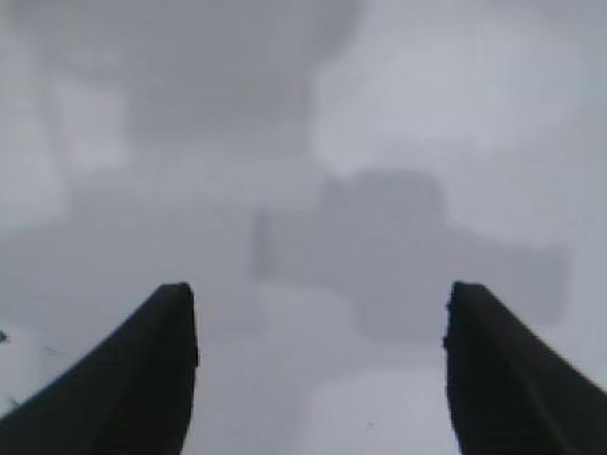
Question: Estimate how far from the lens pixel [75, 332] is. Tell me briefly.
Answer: Roughly 196 mm from the viewpoint.

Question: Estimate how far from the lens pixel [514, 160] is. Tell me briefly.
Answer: Roughly 184 mm from the viewpoint.

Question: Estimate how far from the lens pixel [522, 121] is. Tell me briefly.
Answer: Roughly 181 mm from the viewpoint.

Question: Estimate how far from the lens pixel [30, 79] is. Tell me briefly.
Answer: Roughly 181 mm from the viewpoint.

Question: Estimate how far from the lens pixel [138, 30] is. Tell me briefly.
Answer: Roughly 178 mm from the viewpoint.

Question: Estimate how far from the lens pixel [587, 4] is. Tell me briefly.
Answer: Roughly 174 mm from the viewpoint.

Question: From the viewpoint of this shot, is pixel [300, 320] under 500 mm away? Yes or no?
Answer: Yes

